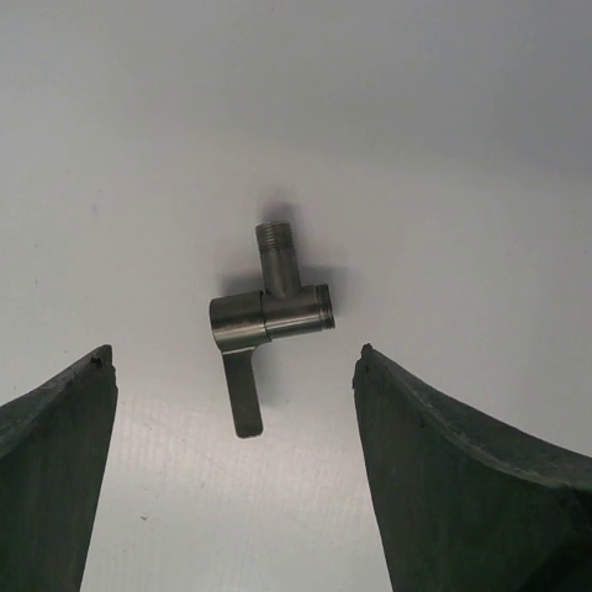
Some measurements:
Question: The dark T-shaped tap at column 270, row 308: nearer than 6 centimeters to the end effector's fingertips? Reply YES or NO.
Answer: NO

